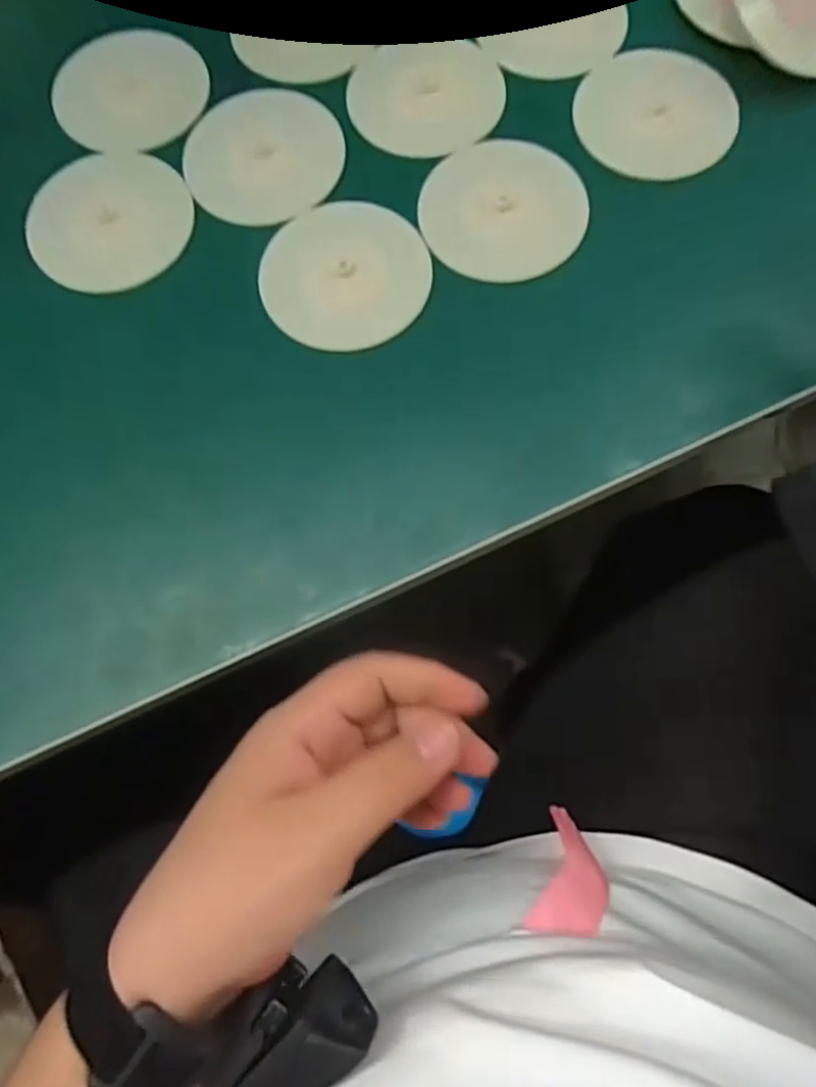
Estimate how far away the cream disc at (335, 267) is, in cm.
34.2
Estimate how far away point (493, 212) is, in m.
0.35
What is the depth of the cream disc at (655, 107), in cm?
36.4
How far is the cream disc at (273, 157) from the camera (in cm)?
35.9
